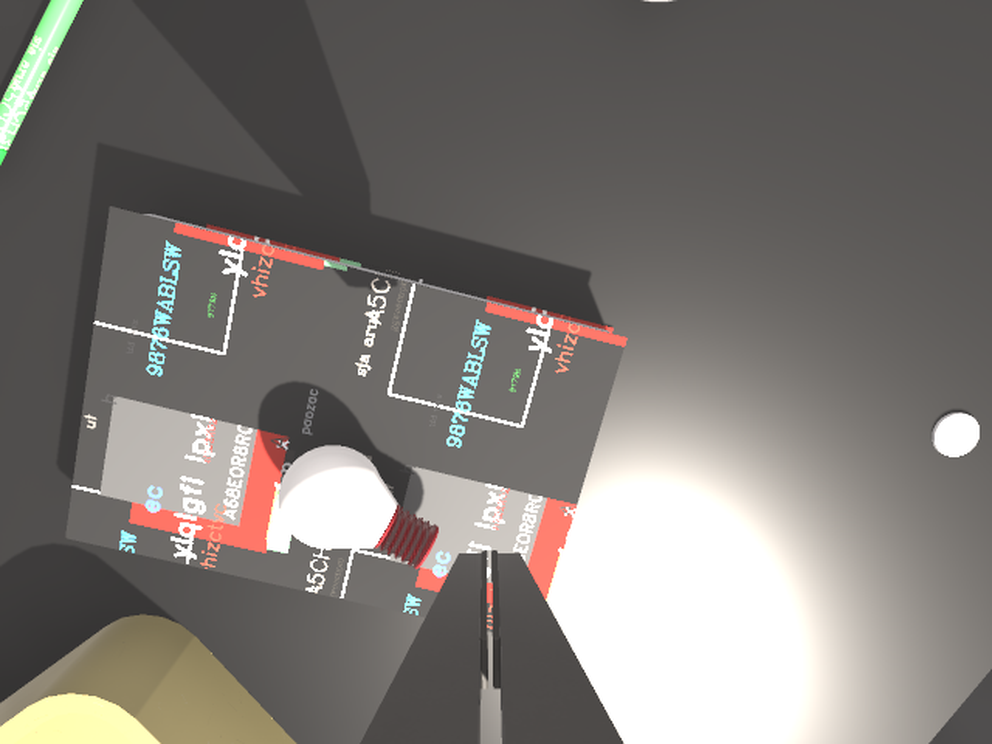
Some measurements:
in-plane offset from the gripper axis to the pen: Left: 158 mm; up: 140 mm.
the book position wrt fingertips: Left: 64 mm; up: 34 mm; forward: 79 mm.
tool tip to the bulb: 65 mm.
fingertip-to-coin distance: 217 mm.
end effector lateral offset to pixel (44, 647): Left: 192 mm.
planar end effector move to pixel (461, 11): Left: 9 mm; up: 161 mm.
